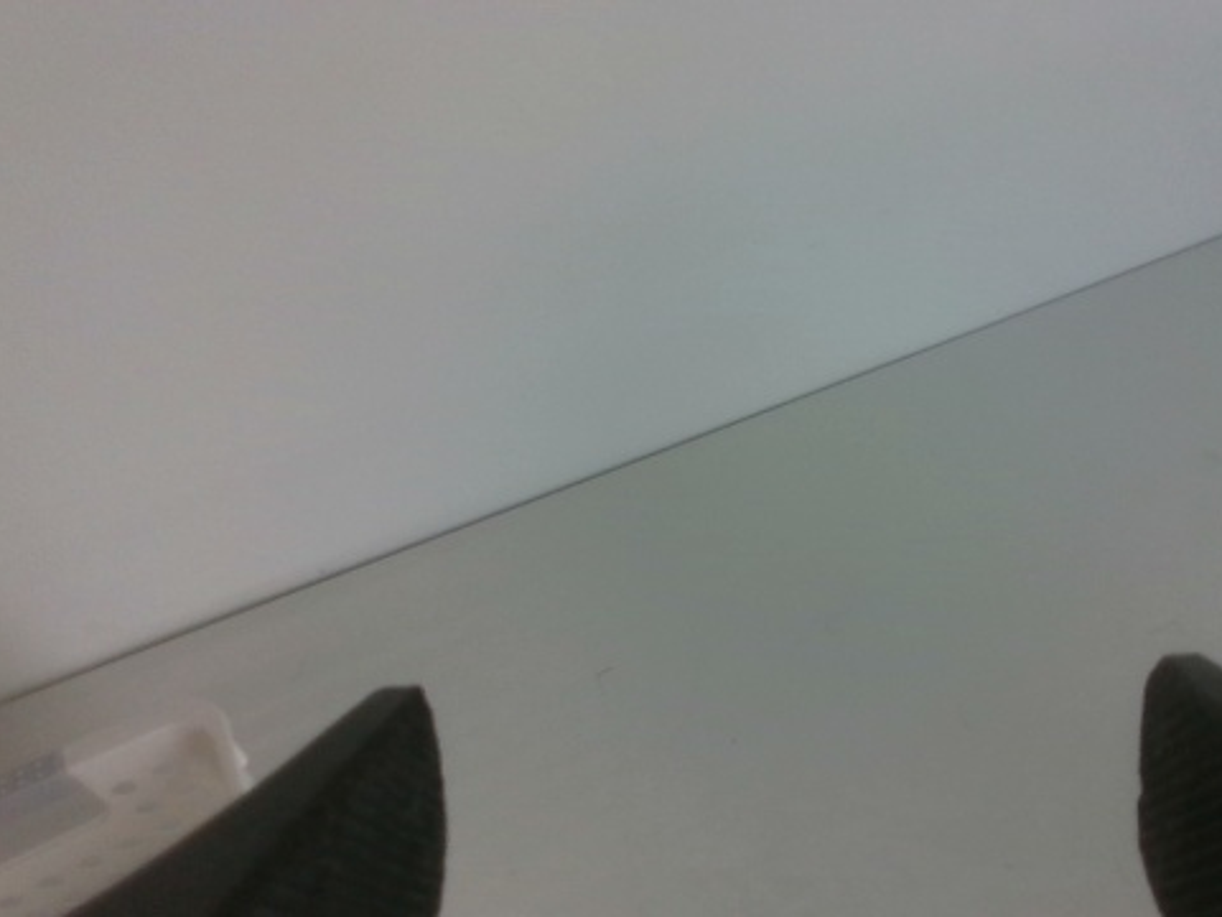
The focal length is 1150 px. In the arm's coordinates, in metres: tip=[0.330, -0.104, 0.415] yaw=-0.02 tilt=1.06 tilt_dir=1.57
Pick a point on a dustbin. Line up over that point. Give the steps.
Dustbin: at (103, 775)
Going straight down, the gripper lands: below the image
Gap right in the image ≈ -0.253 m
Gap up in the image ≈ 0.130 m
Image right, in the arm's axes = (cos(yaw), sin(yaw)) = (cos(-0.02), sin(-0.02)) = (1.000, -0.020)
Image up, in the arm's axes = (-sin(yaw), cos(yaw)) = (0.020, 1.000)
Move = gap right × image right + gap up × image up = -0.253 × (1.000, -0.020) + 0.130 × (0.020, 1.000) = (-0.250, 0.135) m
Target = tip + move = (0.330, -0.104) + (-0.250, 0.135) = (0.080, 0.031) m
Length of the move = √((-0.250)² + 0.135²) = 0.284 m
Lined up to begin with (within 0.02 m)? 0.284 ≥ 0.02, so no
